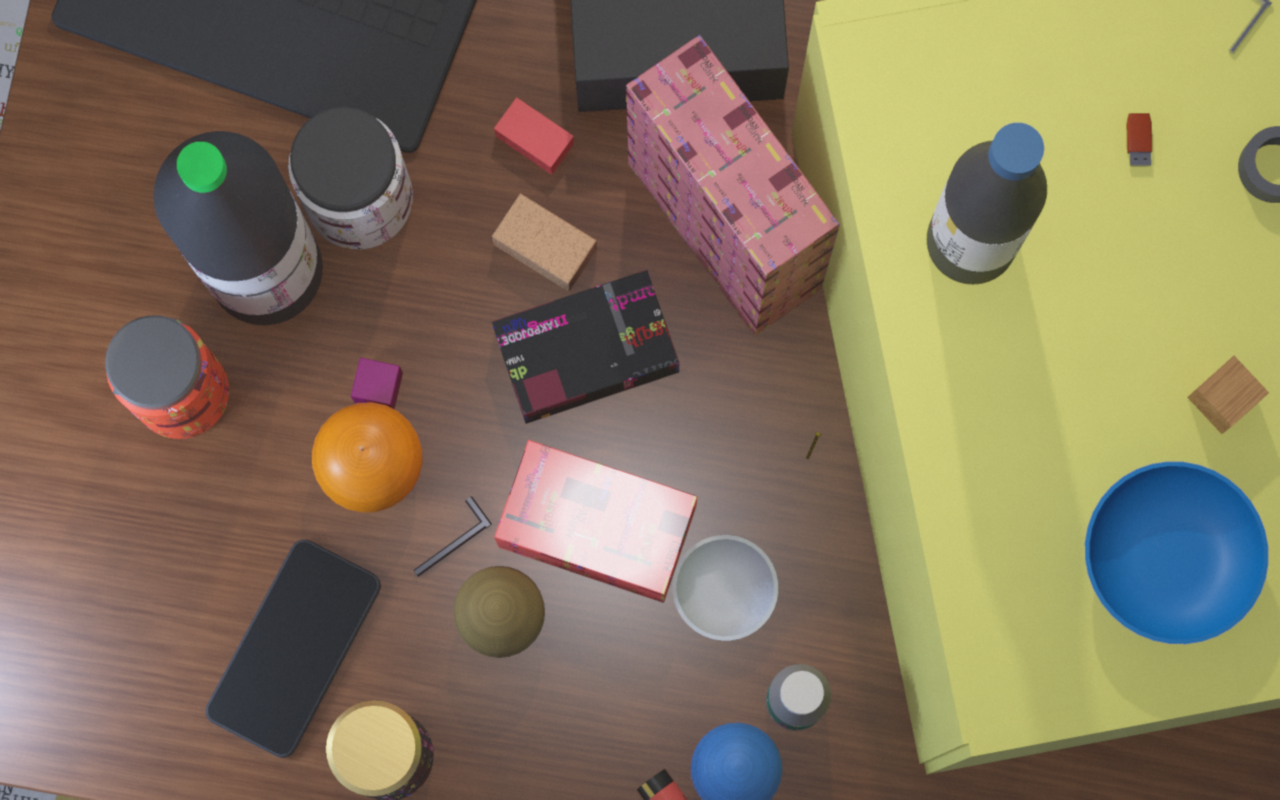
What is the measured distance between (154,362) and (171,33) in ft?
0.99

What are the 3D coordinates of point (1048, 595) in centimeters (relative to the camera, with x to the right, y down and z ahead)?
(26.2, 12.5, 177.8)

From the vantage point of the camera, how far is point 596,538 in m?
2.01

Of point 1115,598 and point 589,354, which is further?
point 589,354

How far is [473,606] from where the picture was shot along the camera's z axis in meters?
2.00

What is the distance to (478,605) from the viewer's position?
200.2cm

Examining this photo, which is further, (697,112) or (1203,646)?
(697,112)

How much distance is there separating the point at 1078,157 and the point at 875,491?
0.31 m

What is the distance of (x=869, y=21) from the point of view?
6.050ft

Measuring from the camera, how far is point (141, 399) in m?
1.96

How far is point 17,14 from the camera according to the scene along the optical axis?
2.99 m

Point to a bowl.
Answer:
[725, 587]

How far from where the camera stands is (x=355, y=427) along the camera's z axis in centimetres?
201.7

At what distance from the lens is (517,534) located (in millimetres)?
2013

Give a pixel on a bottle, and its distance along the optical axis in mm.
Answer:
(989, 206), 1653 mm

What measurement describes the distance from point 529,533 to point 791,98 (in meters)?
0.40

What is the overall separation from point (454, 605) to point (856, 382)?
0.34 m

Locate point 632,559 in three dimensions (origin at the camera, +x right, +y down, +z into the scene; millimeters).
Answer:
(-5, 115, 2010)

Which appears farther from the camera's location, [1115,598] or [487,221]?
[487,221]
